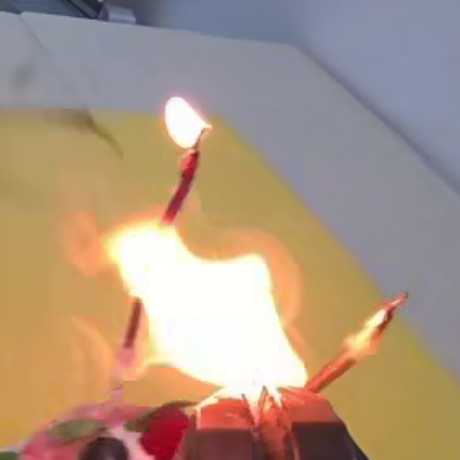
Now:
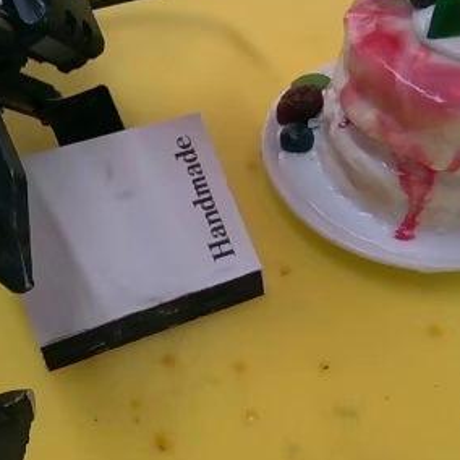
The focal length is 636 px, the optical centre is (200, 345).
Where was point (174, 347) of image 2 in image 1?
out of view
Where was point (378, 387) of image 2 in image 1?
out of view
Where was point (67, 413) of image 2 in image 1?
out of view
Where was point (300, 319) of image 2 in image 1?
out of view
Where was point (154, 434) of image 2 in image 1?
out of view
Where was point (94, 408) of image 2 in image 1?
out of view
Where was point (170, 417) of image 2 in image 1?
out of view
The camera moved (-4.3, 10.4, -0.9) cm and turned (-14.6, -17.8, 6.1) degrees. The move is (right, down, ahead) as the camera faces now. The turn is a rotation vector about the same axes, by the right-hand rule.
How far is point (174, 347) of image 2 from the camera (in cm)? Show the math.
Match in image 1: out of view, so can't triangulate
Estimated depth: about 22.4 cm
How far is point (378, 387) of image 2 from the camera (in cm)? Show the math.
Match in image 1: out of view, so can't triangulate
Estimated depth: about 21.8 cm
